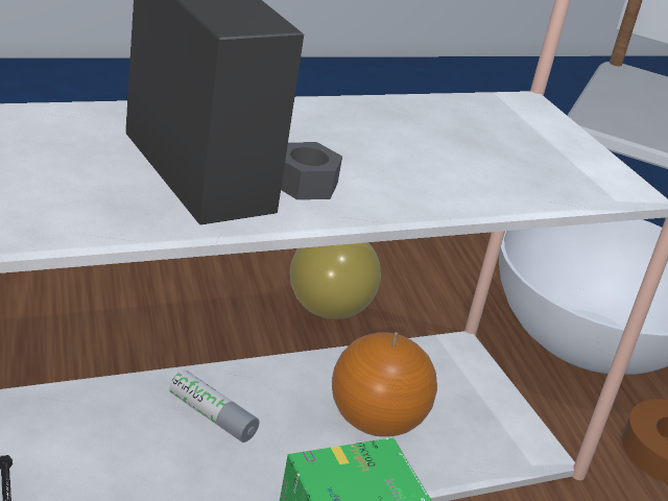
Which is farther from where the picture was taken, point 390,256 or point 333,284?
point 390,256

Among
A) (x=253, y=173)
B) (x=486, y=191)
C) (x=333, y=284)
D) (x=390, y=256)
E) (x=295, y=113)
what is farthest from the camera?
(x=390, y=256)

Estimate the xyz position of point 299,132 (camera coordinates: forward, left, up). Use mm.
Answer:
(626, 20, 69)

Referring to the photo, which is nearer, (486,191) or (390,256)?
(486,191)

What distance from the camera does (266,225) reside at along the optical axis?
1.742 ft

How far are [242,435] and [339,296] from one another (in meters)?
0.152

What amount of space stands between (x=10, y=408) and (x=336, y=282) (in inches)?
9.72

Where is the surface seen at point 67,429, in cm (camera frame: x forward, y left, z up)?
(68.2, 16.9, -11.4)

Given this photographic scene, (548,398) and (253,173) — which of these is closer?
(253,173)

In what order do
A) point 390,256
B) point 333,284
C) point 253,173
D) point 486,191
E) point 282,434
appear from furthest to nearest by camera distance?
point 390,256 → point 333,284 → point 282,434 → point 486,191 → point 253,173

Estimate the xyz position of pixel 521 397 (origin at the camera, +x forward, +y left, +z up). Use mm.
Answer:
(784, -137, -107)

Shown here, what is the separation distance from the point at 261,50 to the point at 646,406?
43.9cm

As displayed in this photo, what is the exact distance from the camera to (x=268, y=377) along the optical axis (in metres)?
0.758

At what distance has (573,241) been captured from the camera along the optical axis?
915mm

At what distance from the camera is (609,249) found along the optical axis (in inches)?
36.04

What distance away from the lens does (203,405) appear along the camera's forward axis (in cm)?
70.3

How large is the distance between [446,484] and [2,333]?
1.076ft

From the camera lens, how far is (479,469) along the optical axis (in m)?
0.712

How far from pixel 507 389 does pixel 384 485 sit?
0.746 ft

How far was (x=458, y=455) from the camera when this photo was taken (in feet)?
2.361

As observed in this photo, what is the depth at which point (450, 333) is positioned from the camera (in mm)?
838

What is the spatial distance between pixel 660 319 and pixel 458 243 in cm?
18.9

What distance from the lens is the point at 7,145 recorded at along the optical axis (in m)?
0.558
